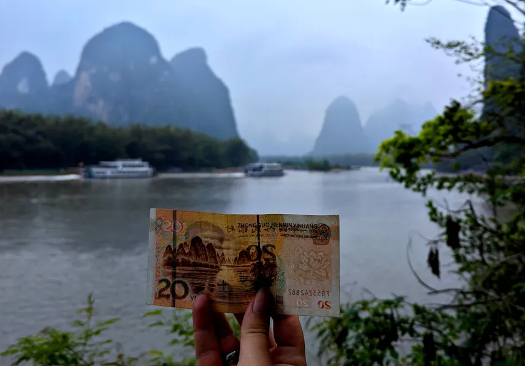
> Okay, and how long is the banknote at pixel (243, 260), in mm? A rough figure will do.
It's 144 mm long.
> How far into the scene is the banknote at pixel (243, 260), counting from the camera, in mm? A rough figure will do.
I'd say 359 mm.
